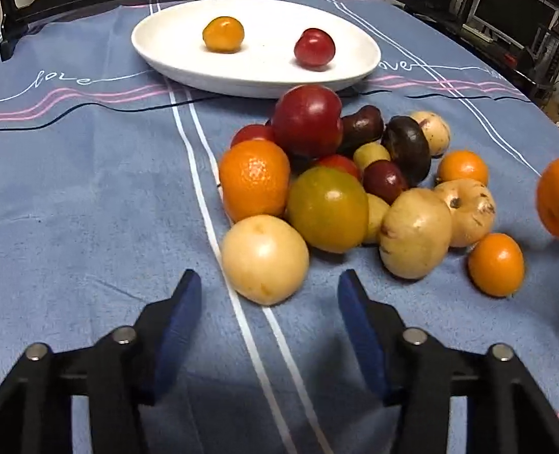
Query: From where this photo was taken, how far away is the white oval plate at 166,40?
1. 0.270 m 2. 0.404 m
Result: 1.
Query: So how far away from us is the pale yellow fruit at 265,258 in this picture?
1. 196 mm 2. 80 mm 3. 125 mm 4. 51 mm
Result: 3.
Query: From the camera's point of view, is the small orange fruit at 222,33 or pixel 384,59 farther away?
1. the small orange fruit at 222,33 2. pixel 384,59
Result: 2.
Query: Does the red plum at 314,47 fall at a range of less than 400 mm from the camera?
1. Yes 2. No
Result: 1.
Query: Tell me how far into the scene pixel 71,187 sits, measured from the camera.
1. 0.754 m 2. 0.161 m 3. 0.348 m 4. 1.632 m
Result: 2.
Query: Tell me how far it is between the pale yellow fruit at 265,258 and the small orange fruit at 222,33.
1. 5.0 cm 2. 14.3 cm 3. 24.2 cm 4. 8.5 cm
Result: 3.
